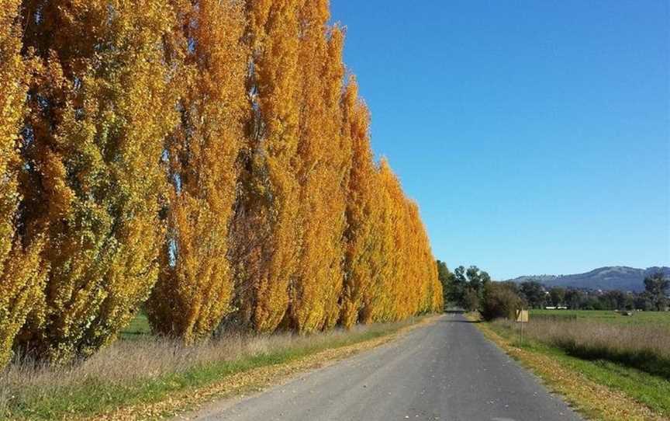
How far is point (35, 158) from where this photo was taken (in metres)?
11.5

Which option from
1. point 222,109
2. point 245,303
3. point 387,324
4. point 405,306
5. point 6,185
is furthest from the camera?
point 405,306

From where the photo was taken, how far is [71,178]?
11.6 meters

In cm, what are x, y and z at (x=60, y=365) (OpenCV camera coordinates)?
(-526, 297, 1130)

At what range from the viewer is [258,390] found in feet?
42.0

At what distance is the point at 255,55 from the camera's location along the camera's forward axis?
22.9 meters

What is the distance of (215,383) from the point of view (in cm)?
1342

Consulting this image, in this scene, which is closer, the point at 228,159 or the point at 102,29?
the point at 102,29

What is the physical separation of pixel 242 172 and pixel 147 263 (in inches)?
402

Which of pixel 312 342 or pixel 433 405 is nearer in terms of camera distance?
pixel 433 405

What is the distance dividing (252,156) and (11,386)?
14.5 m

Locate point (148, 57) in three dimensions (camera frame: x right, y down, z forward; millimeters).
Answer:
(-4098, -3365, 12938)

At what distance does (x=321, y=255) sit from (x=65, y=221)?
52.9 ft

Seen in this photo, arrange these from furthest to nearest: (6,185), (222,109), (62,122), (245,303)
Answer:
(245,303) → (222,109) → (62,122) → (6,185)

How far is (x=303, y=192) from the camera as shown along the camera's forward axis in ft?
82.6

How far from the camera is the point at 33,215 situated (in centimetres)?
1149

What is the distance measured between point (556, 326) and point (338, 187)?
20972 millimetres

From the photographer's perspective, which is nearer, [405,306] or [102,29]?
[102,29]

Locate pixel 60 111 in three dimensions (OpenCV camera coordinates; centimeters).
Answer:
(-542, -196, 1165)

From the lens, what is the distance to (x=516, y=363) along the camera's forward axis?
23078 mm

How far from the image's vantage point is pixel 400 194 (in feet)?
192

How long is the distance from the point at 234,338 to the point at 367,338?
639 inches

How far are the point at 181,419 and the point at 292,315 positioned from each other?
53.1 ft
